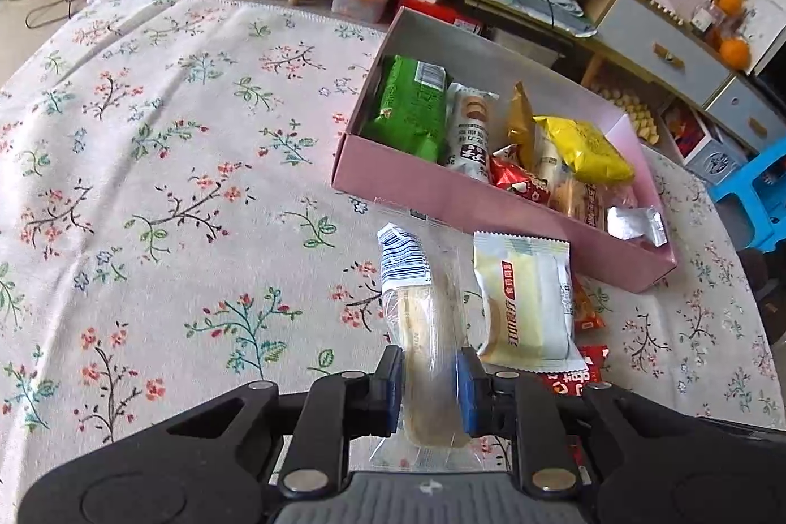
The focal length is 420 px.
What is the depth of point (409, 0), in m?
0.915
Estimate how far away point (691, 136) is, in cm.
120.6
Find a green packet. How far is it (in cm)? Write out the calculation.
Location: (409, 123)
Endpoints: (380, 93), (446, 118)
Size in pixels = sqrt((446 - 380)^2 + (118 - 93)^2) = 71 px
Physical size ≈ 4.4 cm
Distance from the camera = focal length * physical size / size in pixels = 420 * 4.4 / 71 = 26.0 cm
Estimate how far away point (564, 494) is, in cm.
5.7
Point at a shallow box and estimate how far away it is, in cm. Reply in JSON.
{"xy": [374, 171], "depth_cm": 23.4}
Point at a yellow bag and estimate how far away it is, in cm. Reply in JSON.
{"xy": [581, 144], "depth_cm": 29.1}
